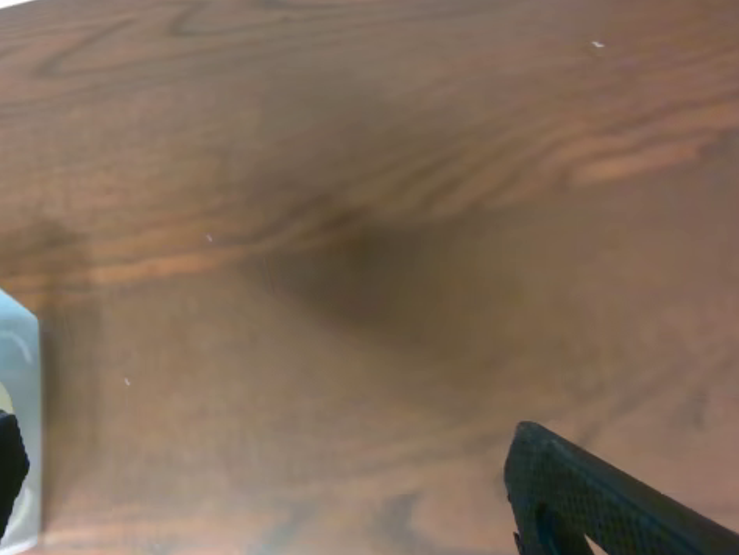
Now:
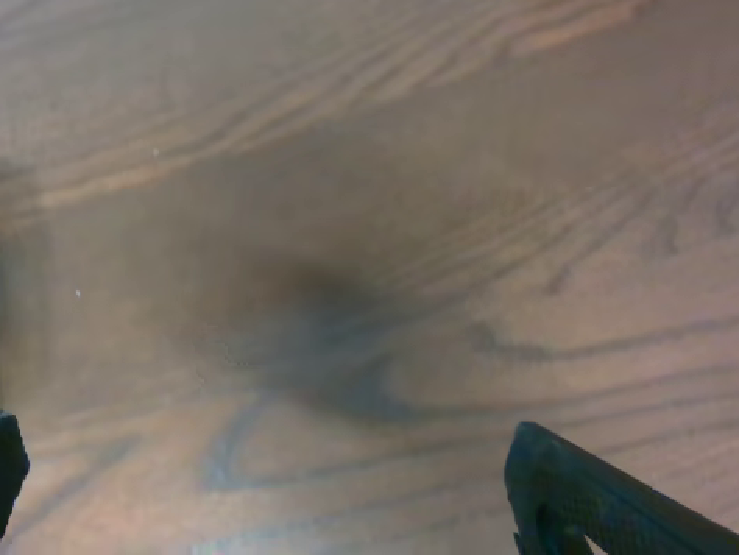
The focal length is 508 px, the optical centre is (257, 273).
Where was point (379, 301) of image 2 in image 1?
[414, 432]
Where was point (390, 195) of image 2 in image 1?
[435, 321]
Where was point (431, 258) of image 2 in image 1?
[467, 394]
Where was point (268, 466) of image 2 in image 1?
out of view
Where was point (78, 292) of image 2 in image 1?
[127, 380]
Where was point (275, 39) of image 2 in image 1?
[335, 127]
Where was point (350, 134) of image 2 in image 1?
[401, 248]
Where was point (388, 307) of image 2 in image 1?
[422, 440]
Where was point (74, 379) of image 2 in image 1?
[120, 470]
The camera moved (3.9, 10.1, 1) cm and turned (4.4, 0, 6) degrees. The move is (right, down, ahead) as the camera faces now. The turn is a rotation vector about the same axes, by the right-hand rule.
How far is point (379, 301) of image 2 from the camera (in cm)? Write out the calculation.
Match in image 1: (414, 432)
Lens distortion: small
With the camera's turn undone = (414, 432) rotated by (-4.4, 0, -6) degrees = (436, 458)
Disparity in y = 458 − 301 = 157 px
Pixels from centre = 458 − 273 = 185 px
Depth = (focal length × move down − pixels from centre × move ahead) ÷ disparity = (508 × 10.1 − 185 × 1) ÷ 157 = (5130.8 − 185) ÷ 157 = 4945.8 ÷ 157 = 31.5 cm
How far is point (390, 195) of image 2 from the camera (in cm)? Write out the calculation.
Match in image 1: (435, 321)
Lens distortion: small
With the camera's turn undone = (435, 321) rotated by (-4.4, 0, -6) degrees = (443, 342)
Disparity in y = 342 − 195 = 147 px
Pixels from centre = 342 − 273 = 69 px
Depth = (focal length × move down − pixels from centre × move ahead) ÷ disparity = (508 × 10.1 − 69 × 1) ÷ 147 = (5130.8 − 69) ÷ 147 = 5061.8 ÷ 147 = 34.4 cm
